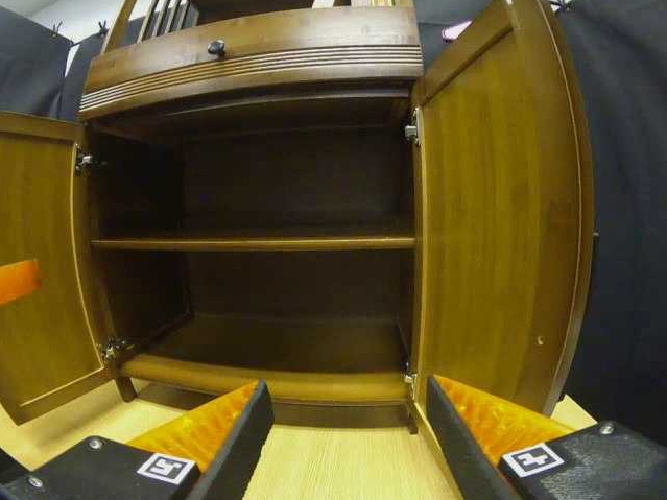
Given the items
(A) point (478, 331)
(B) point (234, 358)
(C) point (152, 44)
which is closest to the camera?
(A) point (478, 331)

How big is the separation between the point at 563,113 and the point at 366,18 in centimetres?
24.7

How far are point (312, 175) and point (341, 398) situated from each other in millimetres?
358

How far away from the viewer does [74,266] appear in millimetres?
288

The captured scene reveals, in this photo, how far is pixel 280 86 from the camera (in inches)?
10.11

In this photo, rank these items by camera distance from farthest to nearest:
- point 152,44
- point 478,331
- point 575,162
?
point 152,44, point 478,331, point 575,162

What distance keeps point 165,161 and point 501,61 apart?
488 millimetres

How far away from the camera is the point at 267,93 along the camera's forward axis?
265 millimetres

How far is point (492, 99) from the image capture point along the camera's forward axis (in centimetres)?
13.0

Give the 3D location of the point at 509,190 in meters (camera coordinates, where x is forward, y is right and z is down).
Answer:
(0.128, 0.077, -0.028)

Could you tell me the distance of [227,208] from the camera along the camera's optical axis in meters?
0.52

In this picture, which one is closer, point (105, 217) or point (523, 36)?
point (523, 36)

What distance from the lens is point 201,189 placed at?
517mm

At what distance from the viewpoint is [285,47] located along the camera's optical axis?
0.804ft

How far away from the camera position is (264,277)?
543 millimetres

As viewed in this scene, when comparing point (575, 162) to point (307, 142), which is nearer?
point (575, 162)

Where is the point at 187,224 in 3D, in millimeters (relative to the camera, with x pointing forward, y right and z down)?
(530, -249, -45)

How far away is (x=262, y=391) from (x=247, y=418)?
0.02 meters

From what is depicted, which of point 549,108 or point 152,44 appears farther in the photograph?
point 152,44

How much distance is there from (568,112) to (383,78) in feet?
0.67

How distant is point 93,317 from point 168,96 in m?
0.29

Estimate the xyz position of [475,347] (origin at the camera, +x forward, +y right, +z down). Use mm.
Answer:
(168, 79, 63)

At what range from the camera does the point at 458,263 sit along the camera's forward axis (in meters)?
0.19
